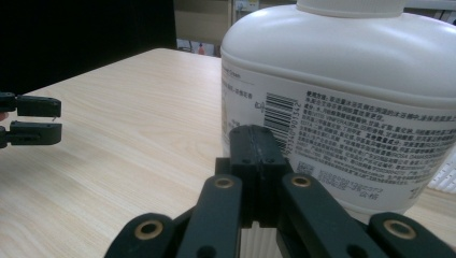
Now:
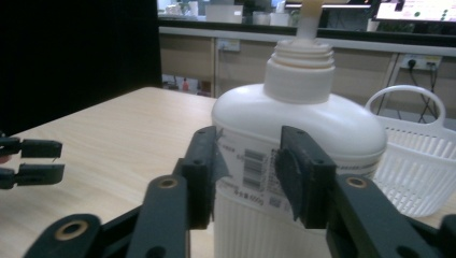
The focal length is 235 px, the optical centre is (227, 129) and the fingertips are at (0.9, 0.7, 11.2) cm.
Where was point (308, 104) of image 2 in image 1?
[371, 19]
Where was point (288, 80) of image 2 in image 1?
out of view
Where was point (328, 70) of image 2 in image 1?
out of view
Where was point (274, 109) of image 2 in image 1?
[316, 29]
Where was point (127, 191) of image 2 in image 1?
[133, 154]
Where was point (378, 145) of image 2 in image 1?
out of view
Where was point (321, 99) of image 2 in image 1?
[391, 10]
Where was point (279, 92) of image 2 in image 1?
[324, 2]
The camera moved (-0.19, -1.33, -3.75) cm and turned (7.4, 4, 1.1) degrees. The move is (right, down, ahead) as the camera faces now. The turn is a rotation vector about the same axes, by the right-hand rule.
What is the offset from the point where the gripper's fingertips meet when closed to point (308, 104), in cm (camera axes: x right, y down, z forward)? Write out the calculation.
In image 1: (371, 19)
Lens distortion: small
Without the rotation = (371, 19) rotated by (-7.4, -4, -1.1) degrees = (341, 55)
Parallax in y = 55 − 104 = -49 px
Pixels from centre = 55 − 129 = -74 px
Depth = (focal length × move down − pixels from centre × move ahead) / parallax = (235 × (-1.33) − (-74) × (-3.75)) / (-49) = (-312.55 − 277.5) / (-49) = -590.05 / (-49) = 12.0 cm
Right of the camera = (x − centre x) × depth / focal length = (308 − 227) × 12.0 / 235 = 4.1 cm
Down from the camera = (y − centre y) × depth / focal length = (104 − 129) × 12.0 / 235 = -1.3 cm
Offset = (right, down, depth) − fingertips = (4.1, -1.3, 12.0) − (0.9, 0.7, 11.2) = (3.2, -2.0, 0.8) cm
Between the fingers? maybe
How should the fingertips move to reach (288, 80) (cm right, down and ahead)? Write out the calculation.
In image 1: out of view, so can't triangulate
Depth by eye ≈ 11.5 cm
Right of the camera = (x − centre x) × depth / focal length = (288 − 227) × 11.5 / 235 = 3.0 cm
Down from the camera = (y − centre y) × depth / focal length = (80 − 129) × 11.5 / 235 = -2.4 cm
Offset = (right, down, depth) − fingertips = (3.0, -2.4, 11.5) − (0.9, 0.7, 11.2) = (2.1, -3.1, 0.3) cm
Between the fingers? no
